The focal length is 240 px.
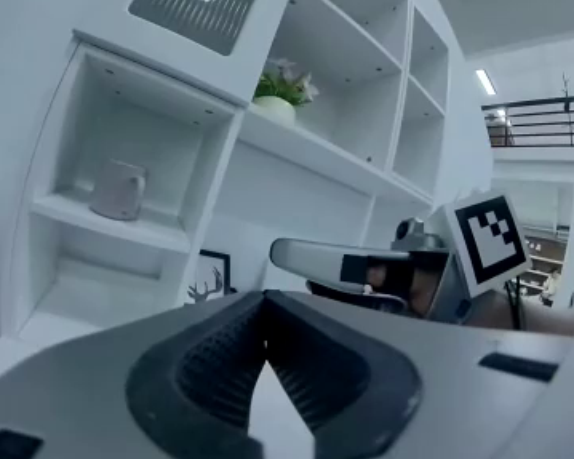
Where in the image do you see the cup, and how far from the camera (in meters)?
[120, 189], 0.321 meters

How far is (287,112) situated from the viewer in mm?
501

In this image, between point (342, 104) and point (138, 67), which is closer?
point (138, 67)

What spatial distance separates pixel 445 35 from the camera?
1104 millimetres

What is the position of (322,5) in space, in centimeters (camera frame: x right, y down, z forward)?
(9.6, -48.8, 39.1)

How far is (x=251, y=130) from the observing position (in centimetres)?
48.1

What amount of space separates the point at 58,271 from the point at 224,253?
0.427 m

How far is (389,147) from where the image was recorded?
0.585 m

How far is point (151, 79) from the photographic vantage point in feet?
0.906

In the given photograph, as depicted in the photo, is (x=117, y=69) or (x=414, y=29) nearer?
(x=117, y=69)

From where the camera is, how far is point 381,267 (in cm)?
17.1

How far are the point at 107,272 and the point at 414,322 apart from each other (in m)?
0.647

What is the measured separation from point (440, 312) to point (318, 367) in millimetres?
101

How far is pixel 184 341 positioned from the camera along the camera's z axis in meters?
0.075

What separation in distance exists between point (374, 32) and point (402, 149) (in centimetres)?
43.2

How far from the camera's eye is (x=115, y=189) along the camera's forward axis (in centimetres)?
31.8

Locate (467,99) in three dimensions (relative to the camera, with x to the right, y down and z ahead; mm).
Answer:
(1312, -821, 1353)

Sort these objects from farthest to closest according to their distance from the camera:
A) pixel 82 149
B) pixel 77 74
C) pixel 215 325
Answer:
pixel 82 149 > pixel 77 74 > pixel 215 325
